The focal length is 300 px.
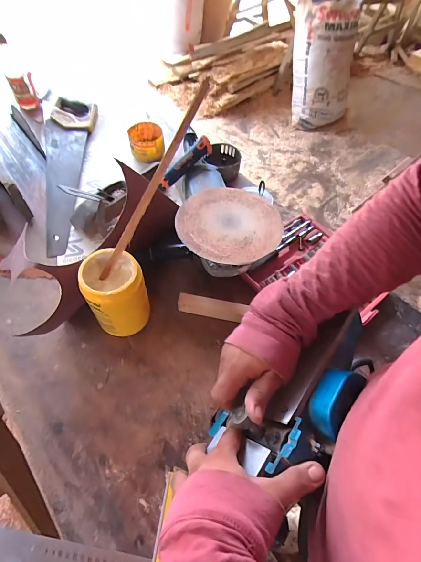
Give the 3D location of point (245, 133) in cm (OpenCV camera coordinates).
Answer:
(26.1, -109.7, 224.8)

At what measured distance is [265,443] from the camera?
1.160 feet

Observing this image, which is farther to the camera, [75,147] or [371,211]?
[75,147]

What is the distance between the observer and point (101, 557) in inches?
15.17

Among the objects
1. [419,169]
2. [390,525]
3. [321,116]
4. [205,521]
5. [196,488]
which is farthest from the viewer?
[321,116]

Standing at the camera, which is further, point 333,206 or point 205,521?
point 333,206

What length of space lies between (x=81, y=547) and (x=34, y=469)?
122mm

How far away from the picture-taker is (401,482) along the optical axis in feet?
0.72

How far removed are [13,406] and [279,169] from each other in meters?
2.02

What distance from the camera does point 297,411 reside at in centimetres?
35.4

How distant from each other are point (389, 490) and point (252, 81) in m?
2.72

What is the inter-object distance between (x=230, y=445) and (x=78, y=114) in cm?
97.0

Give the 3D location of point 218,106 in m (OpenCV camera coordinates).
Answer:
(0.060, -1.323, 2.302)

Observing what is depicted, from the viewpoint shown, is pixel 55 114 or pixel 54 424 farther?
pixel 55 114

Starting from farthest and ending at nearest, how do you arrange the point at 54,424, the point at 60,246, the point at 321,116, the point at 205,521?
the point at 321,116, the point at 60,246, the point at 54,424, the point at 205,521

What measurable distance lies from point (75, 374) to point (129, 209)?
28.7 centimetres

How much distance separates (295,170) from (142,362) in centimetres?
189.5

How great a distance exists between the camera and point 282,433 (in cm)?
34.4

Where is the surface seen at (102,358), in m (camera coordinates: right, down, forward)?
(-0.186, 0.133, 0.523)

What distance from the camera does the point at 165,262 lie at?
57.6 cm

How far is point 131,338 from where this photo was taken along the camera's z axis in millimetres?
542

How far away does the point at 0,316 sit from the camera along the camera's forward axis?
55.7 centimetres

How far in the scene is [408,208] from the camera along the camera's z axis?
0.34m
